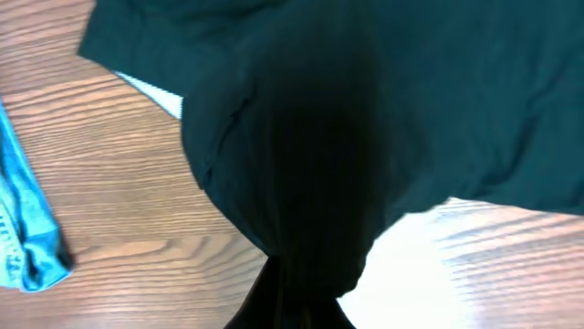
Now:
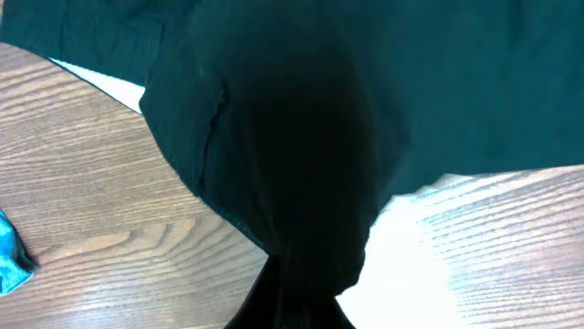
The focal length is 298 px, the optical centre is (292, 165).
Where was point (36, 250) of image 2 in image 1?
[75, 249]
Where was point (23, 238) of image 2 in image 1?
[65, 236]
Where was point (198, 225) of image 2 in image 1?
[234, 241]
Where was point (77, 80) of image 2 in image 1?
[136, 93]
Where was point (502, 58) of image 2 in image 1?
[555, 104]
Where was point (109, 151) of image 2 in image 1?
[157, 161]
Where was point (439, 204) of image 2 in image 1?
[478, 242]
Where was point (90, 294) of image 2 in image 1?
[120, 297]
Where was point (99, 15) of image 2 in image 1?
[166, 36]
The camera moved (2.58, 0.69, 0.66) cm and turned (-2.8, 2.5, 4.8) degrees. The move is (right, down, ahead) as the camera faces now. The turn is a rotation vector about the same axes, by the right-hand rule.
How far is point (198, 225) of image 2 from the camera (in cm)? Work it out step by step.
Same point in image 1: (234, 241)
Lens distortion: small
Without the rotation = (234, 241) rotated by (2.8, -2.5, -4.8) degrees = (227, 231)
Parallax in x = 227 - 198 = 29 px
Pixels from centre = 227 - 292 = -65 px
Depth = (focal length * move right - pixels from centre * move ahead) / parallax = (298 * 2.58 - (-65) * 0.66) / 29 = (768.84 - (-42.9)) / 29 = 811.74 / 29 = 28.0 cm
